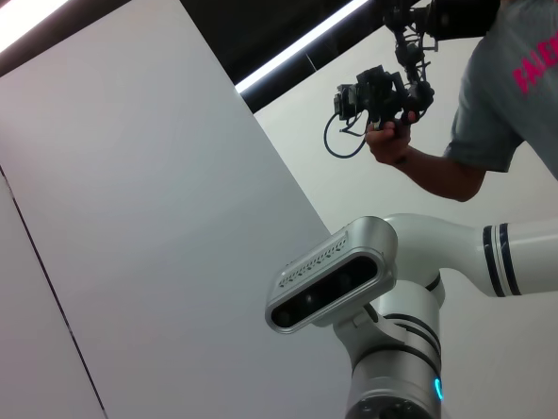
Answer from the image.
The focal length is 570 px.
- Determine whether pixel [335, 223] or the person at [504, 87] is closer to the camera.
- The person at [504, 87] is closest.
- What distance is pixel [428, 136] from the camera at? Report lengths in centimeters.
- Somewhere near 241.8 cm.
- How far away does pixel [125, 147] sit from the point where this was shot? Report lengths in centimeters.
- It's 94.9 cm away.
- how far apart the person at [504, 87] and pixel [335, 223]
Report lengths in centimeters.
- Roughly 143.5 cm.
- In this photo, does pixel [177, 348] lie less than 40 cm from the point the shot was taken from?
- nope
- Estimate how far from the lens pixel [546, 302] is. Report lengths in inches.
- Close to 79.6 in.
